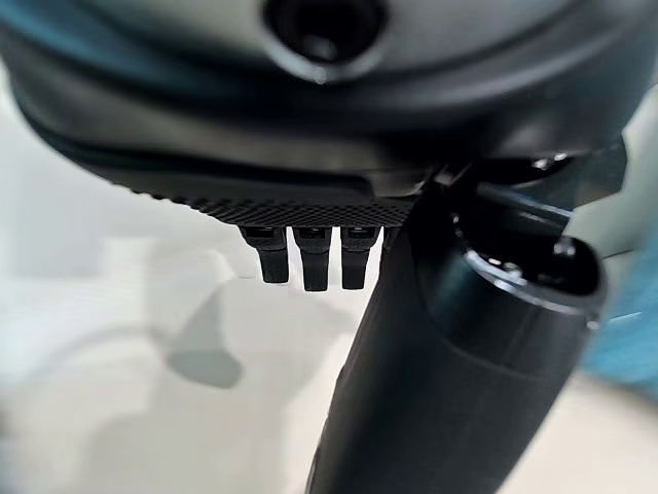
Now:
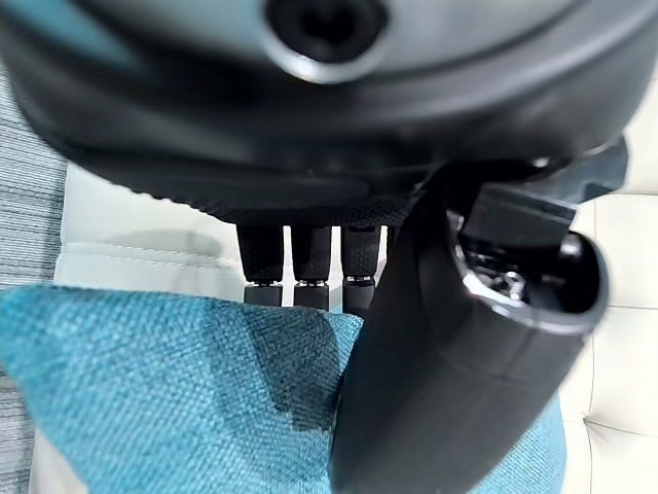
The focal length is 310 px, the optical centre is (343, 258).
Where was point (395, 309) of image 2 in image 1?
on the gripper
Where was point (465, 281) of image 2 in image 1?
moved
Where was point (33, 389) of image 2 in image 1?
out of view
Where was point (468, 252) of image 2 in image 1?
moved
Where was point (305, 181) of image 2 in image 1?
on the gripper
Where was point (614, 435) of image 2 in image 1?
out of view
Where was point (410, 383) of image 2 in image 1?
on the gripper
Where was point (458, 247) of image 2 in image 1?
moved
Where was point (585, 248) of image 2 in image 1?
on the gripper
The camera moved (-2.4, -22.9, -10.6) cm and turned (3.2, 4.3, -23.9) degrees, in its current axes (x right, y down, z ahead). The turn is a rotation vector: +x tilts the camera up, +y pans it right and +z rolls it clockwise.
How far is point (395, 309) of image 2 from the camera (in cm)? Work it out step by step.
In image 1: it moves with the camera, so can't triangulate
Depth by eye ≈ 6.5 cm
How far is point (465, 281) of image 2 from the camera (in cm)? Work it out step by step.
In image 1: it moved, so can't triangulate
Depth by eye ≈ 5.3 cm
